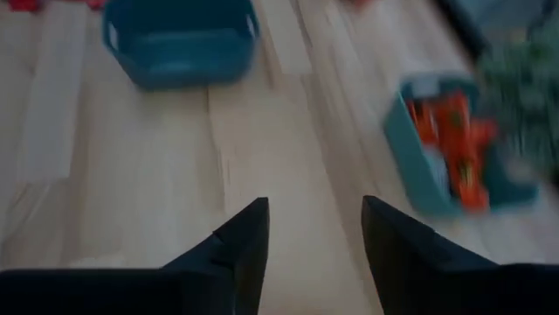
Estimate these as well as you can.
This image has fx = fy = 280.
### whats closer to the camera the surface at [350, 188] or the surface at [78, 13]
The surface at [350, 188].

